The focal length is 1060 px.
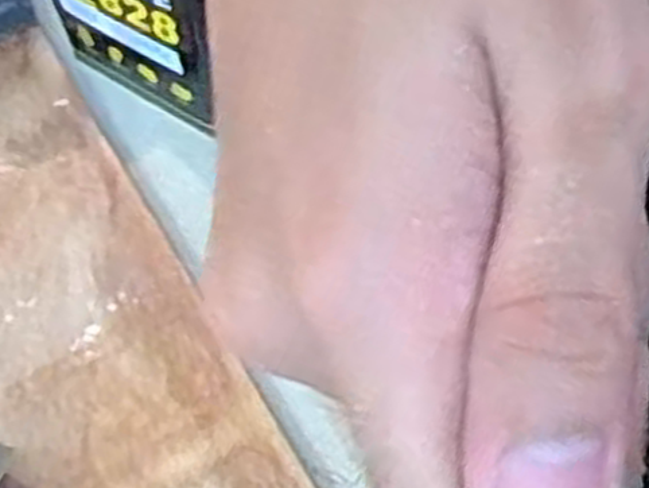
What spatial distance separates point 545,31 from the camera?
11.9cm

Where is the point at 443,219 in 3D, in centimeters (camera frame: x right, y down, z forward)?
(1.3, -0.3, 11.8)

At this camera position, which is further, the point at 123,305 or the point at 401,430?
the point at 123,305

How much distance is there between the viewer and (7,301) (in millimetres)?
718

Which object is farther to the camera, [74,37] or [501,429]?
[74,37]

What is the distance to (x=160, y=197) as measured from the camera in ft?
2.516

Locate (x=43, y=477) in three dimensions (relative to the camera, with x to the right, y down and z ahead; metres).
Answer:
(-0.168, 0.141, 0.645)

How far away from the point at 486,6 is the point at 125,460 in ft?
1.863

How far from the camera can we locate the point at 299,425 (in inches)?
26.30

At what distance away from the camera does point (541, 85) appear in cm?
11.8

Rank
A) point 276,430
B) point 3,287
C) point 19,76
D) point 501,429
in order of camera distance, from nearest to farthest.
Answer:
point 501,429
point 276,430
point 3,287
point 19,76

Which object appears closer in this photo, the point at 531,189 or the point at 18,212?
the point at 531,189

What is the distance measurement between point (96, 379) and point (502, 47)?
59.4 centimetres

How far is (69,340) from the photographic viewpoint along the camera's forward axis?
0.695 meters

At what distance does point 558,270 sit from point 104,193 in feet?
2.208

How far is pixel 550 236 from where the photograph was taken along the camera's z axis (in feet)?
0.373

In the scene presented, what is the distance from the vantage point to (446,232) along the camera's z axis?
11.8 cm

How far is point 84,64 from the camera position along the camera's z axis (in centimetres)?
82.1

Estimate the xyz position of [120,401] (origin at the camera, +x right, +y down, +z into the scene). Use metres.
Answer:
(-0.128, 0.099, 0.673)

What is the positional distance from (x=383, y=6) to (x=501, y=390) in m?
0.048

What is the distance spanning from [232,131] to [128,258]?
0.597 metres

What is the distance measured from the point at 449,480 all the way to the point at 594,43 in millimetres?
52

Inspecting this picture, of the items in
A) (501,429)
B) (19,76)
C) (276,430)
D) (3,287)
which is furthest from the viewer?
(19,76)
